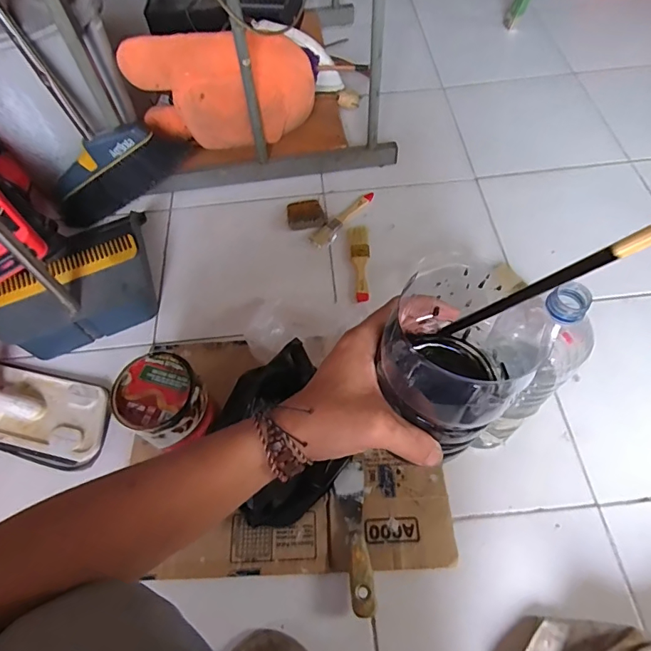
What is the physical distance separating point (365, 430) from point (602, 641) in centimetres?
46.0

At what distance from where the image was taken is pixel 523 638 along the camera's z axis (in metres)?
0.492

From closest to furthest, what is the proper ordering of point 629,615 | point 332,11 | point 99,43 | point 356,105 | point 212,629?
1. point 629,615
2. point 212,629
3. point 99,43
4. point 356,105
5. point 332,11

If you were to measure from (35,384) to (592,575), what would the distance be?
795mm

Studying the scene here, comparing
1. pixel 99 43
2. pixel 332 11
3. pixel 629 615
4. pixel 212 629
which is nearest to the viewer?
pixel 629 615

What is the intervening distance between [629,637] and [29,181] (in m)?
1.159

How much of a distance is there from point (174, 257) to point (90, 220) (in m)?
0.215

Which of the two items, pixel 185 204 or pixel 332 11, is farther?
pixel 332 11

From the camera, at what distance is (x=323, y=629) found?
511mm

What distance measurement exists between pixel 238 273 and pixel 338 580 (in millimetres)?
492

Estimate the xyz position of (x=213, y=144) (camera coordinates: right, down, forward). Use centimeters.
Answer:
(-21.2, -34.1, 84.9)

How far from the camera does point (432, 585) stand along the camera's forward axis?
1.748 ft

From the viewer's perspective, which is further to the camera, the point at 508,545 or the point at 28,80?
the point at 28,80

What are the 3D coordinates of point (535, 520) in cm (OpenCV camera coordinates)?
(26.0, 24.2, 55.8)

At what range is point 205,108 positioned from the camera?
78.8 cm

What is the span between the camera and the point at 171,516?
0.263 metres

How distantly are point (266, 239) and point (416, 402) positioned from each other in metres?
0.594

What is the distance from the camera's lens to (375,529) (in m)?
0.554

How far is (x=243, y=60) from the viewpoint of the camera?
2.313 ft

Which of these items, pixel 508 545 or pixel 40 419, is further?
pixel 40 419

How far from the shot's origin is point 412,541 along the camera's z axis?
548 millimetres

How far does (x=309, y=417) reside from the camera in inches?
10.67

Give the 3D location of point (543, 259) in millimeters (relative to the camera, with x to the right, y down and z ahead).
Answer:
(377, -114, 776)
